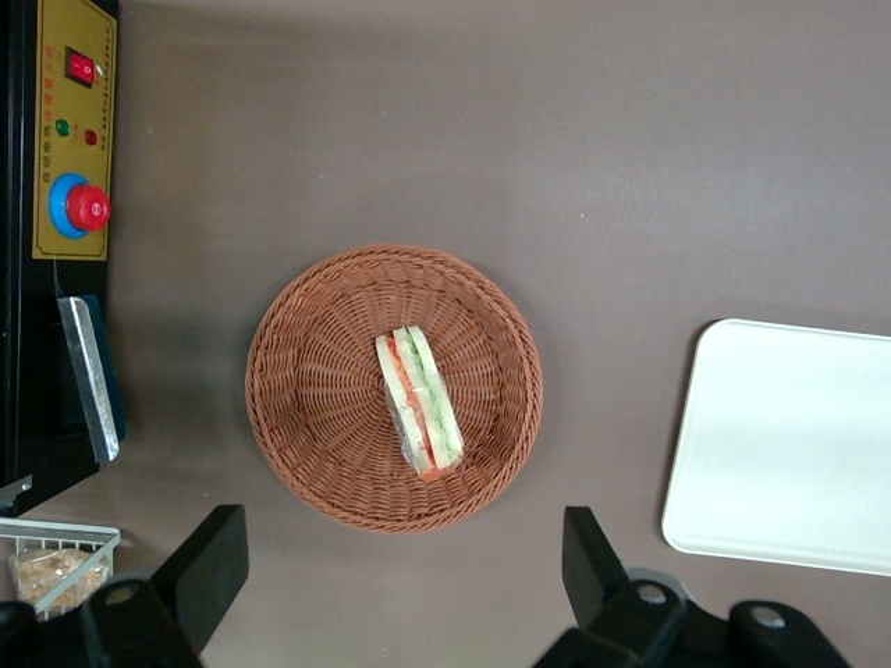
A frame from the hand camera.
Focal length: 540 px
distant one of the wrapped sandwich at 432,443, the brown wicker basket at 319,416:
The brown wicker basket.
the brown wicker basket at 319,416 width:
290mm.
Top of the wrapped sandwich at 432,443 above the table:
123mm.
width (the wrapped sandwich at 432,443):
54mm.
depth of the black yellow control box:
449mm.
